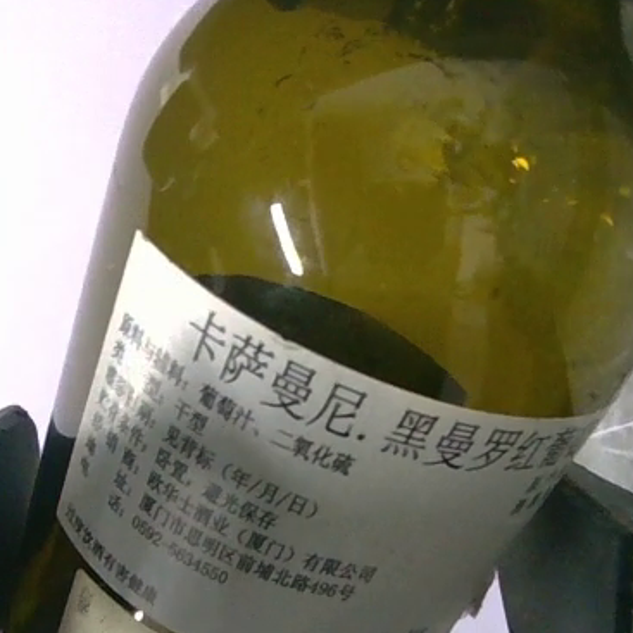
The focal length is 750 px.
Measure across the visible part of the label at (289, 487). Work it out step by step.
Physical size ~ 5.8 cm
Edges: (87, 407), (493, 568)
Size in the image = sqrt((493 - 87)**2 + (568 - 407)**2) = 437 px
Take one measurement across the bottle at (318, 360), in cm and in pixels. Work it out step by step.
Physical size ~ 6.8 cm
Edges: (81, 303), (590, 427)
Size in the image = sqrt((590 - 81)**2 + (427 - 303)**2) = 524 px
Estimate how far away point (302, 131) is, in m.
0.080
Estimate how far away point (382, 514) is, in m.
0.088
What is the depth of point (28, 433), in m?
0.142
